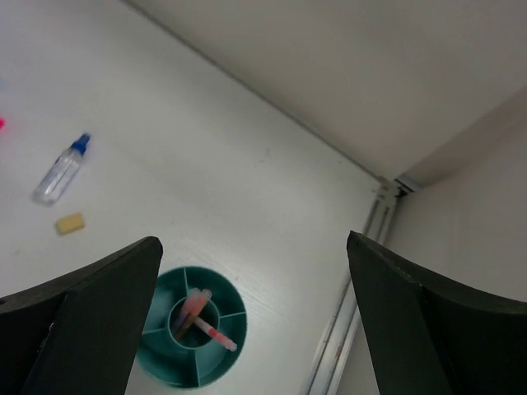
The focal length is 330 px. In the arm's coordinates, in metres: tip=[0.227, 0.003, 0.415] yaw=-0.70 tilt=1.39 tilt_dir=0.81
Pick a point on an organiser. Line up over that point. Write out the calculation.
Organiser: pixel (156, 362)
Going straight down, the gripper lands at: (176, 330)
Error right in the image ~ -0.018 m
Error up in the image ~ -0.036 m
Image right, in the arm's axes = (cos(yaw), sin(yaw)) = (cos(-0.70), sin(-0.70)) = (0.765, -0.644)
Image up, in the arm's axes = (-sin(yaw), cos(yaw)) = (0.644, 0.765)
Move = error right * image right + error up * image up = -0.018 * (0.765, -0.644) + (-0.036) * (0.644, 0.765) = (-0.037, -0.016) m
Goal = tip + move = (0.227, 0.003) + (-0.037, -0.016) = (0.190, -0.013) m
Distance to move = sqrt((-0.037)**2 + (-0.016)**2) = 0.040 m
Lined up before moving (within 0.02 m)? 0.040 >= 0.02, so no
